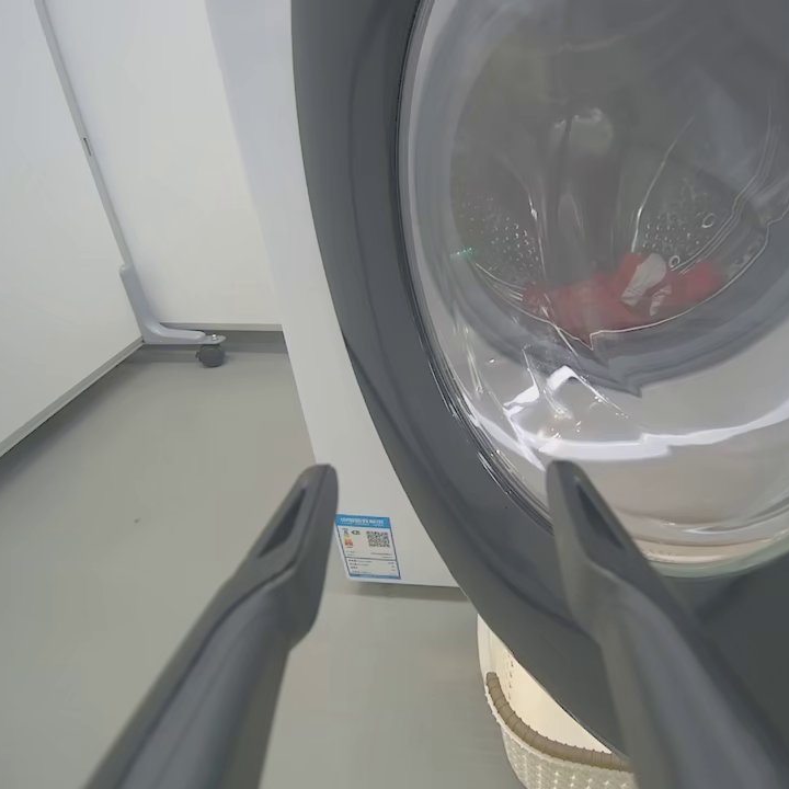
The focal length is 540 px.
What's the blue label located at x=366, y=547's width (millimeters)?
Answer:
Roughly 61 millimeters.
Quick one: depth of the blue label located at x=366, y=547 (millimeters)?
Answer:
I'd estimate 576 millimeters.
